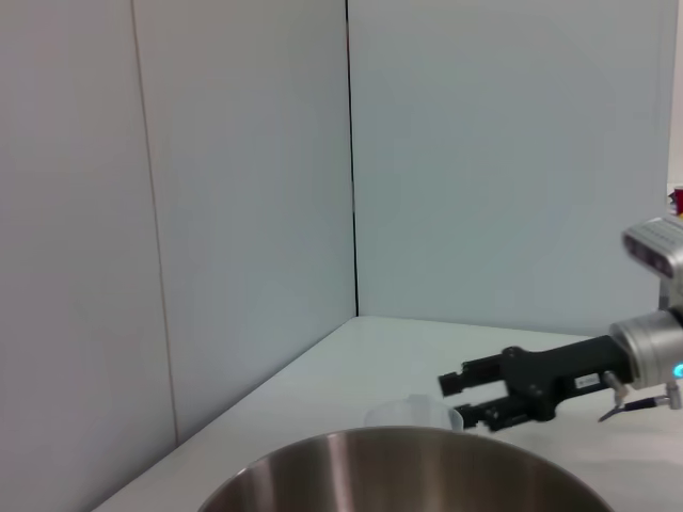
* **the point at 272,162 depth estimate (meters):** 0.741
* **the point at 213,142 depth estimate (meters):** 0.642
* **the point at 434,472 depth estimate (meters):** 0.420
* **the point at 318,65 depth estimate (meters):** 0.826
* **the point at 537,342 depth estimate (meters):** 0.826
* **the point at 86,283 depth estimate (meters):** 0.510
